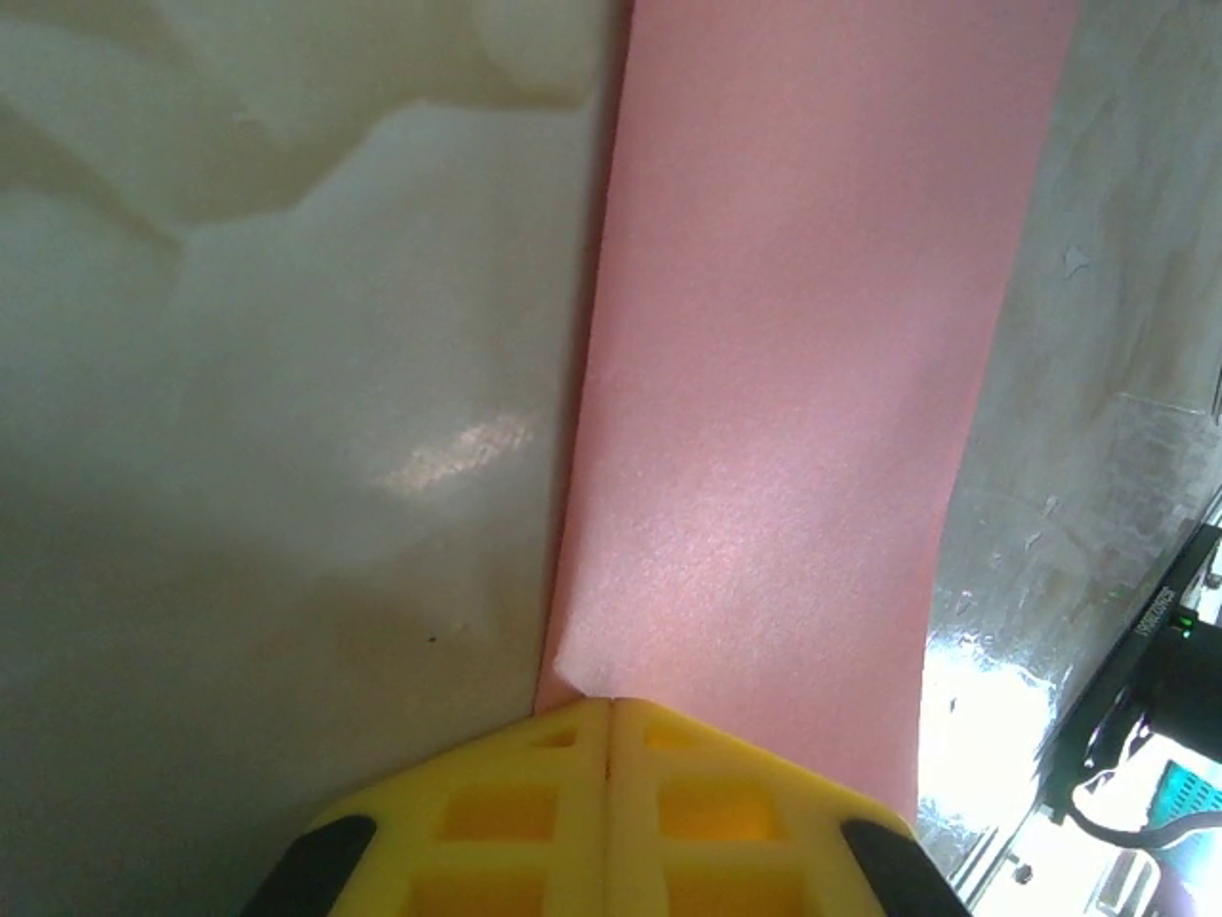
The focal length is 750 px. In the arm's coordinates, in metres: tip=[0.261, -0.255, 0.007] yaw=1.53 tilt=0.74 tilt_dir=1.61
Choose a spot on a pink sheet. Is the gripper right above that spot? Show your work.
Pink sheet: at (825, 161)
Spot straight below the gripper: (605, 739)
Error right in the picture ≈ 0.033 m
Error up in the picture ≈ 0.066 m
Picture right, in the arm's axes = (cos(yaw), sin(yaw)) = (cos(1.53), sin(1.53)) = (0.041, 0.999)
Picture up, in the arm's axes = (-sin(yaw), cos(yaw)) = (-0.999, 0.041)
Move = error right * picture right + error up * picture up = 0.033 * (0.041, 0.999) + 0.066 * (-0.999, 0.041) = (-0.065, 0.036) m
New position = tip + move = (0.261, -0.255) + (-0.065, 0.036) = (0.196, -0.219) m
Length of the move = sqrt((-0.065)^2 + 0.036^2) = 0.074 m
Lined up (within 0.02 m)? 0.074 >= 0.02, so no
